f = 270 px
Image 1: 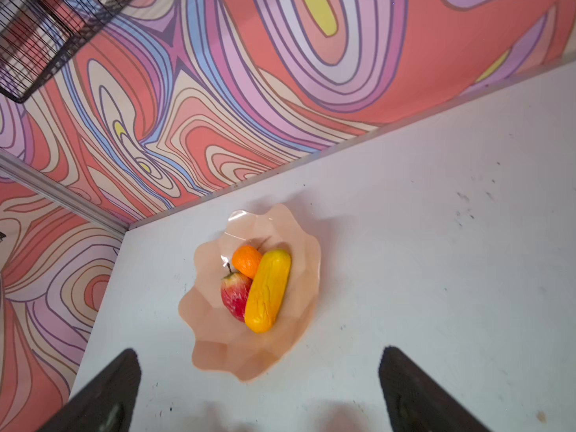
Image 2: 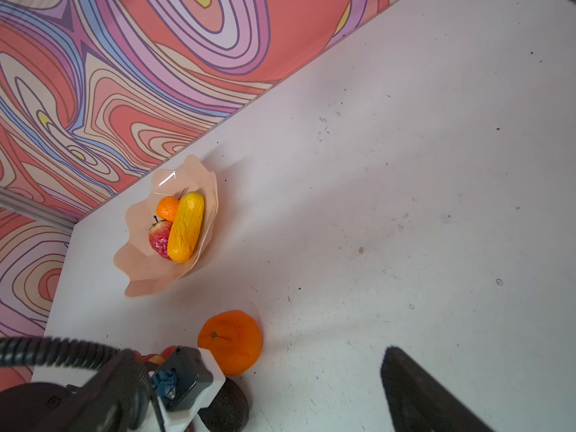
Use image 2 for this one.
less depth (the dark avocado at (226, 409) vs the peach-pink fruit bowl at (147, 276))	dark avocado
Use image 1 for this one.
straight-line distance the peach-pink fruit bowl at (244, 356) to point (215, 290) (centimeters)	12.8
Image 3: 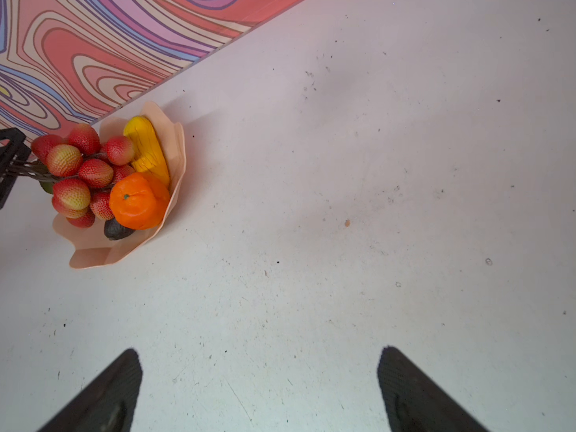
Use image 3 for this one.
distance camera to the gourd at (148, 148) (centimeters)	39.2
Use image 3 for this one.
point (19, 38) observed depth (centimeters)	41.9
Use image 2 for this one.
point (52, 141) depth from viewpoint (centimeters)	59.2
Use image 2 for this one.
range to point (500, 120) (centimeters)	33.3
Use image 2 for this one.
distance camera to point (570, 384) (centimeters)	23.3
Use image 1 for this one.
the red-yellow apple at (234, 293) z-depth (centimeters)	41.8
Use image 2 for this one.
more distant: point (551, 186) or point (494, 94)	point (494, 94)
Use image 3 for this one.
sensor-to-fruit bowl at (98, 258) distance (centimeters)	35.3
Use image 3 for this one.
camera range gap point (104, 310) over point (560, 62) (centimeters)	7.9
